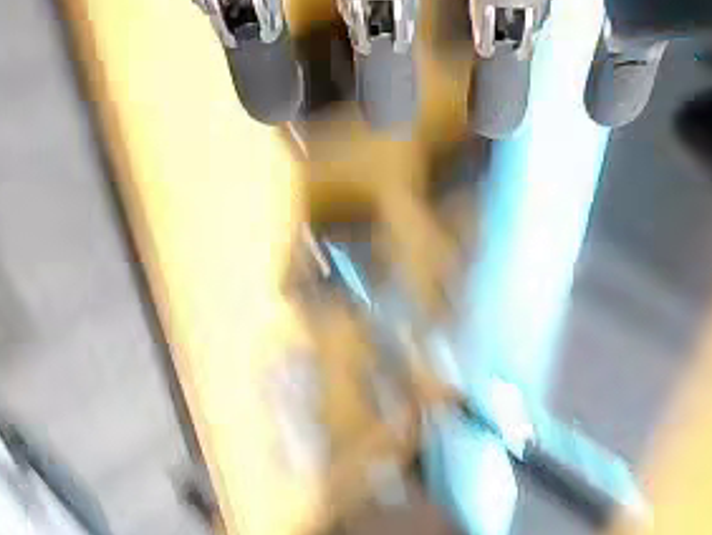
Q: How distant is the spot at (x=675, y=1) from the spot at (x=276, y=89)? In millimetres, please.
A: Straight-line distance, the spot at (x=276, y=89) to the spot at (x=675, y=1): 119 mm.
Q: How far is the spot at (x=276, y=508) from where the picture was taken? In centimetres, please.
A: From the lens, the spot at (x=276, y=508) is about 104.9 cm away.
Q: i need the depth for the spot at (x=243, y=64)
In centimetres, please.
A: The depth of the spot at (x=243, y=64) is 15.6 cm.
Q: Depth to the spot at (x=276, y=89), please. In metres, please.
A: From the viewpoint of this photo, the spot at (x=276, y=89) is 0.167 m away.
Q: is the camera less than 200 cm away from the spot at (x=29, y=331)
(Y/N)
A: Y
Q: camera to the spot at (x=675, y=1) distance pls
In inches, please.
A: The spot at (x=675, y=1) has a depth from the camera of 2.3 in.
